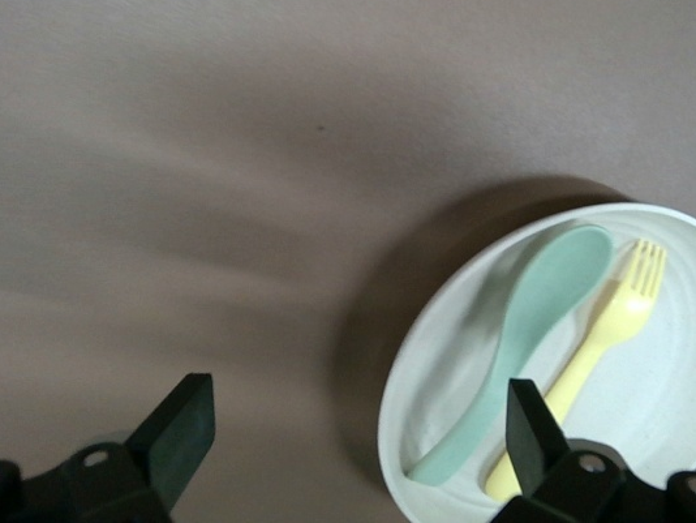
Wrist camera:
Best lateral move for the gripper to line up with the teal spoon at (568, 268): right.
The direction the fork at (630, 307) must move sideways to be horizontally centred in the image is left.
